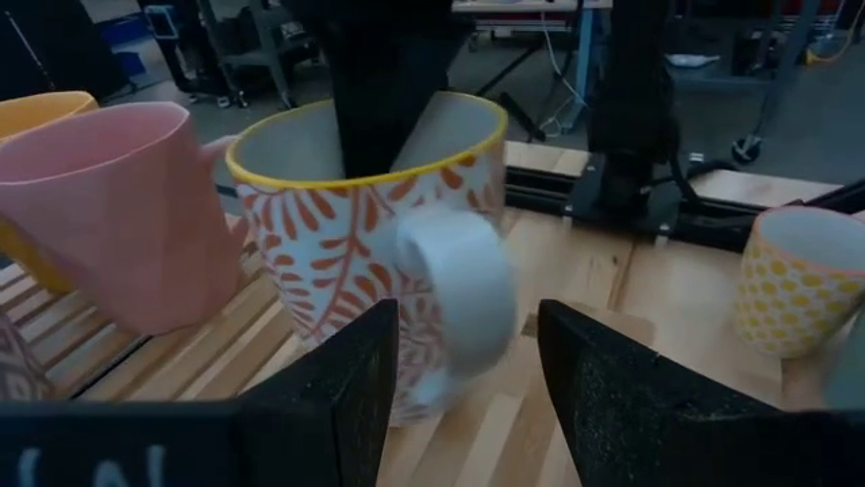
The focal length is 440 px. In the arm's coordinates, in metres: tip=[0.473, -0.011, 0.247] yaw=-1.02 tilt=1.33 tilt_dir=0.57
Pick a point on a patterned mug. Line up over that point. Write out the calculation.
Patterned mug: pixel (372, 244)
Spot straight below the gripper: (476, 323)
Offset right in the picture ~ -0.025 m
Offset up in the picture ~ 0.009 m
Picture right, in the arm's axes = (cos(yaw), sin(yaw)) = (cos(-1.02), sin(-1.02)) = (0.523, -0.852)
Picture up, in the arm's axes = (-sin(yaw), cos(yaw)) = (0.852, 0.523)
Move = offset right * picture right + offset up * picture up = -0.025 * (0.523, -0.852) + 0.009 * (0.852, 0.523) = (-0.005, 0.026) m
New position = tip + move = (0.473, -0.011) + (-0.005, 0.026) = (0.468, 0.015) m
Length of the move = sqrt((-0.005)**2 + 0.026**2) = 0.026 m
Lined up before moving (within 0.02 m)? 0.026 >= 0.02, so no
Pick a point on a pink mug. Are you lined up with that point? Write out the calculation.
Pink mug: pixel (116, 210)
Spot straight below the gripper: (476, 323)
Offset right in the picture ~ -0.144 m
Offset up in the picture ~ 0.078 m
Picture right, in the arm's axes = (cos(yaw), sin(yaw)) = (cos(-1.02), sin(-1.02)) = (0.523, -0.852)
Picture up, in the arm's axes = (-sin(yaw), cos(yaw)) = (0.852, 0.523)
Move = offset right * picture right + offset up * picture up = -0.144 * (0.523, -0.852) + 0.078 * (0.852, 0.523) = (-0.009, 0.163) m
New position = tip + move = (0.473, -0.011) + (-0.009, 0.163) = (0.464, 0.152) m
Length of the move = sqrt((-0.009)**2 + 0.163**2) = 0.163 m
Lined up (within 0.02 m)? 0.163 >= 0.02, so no
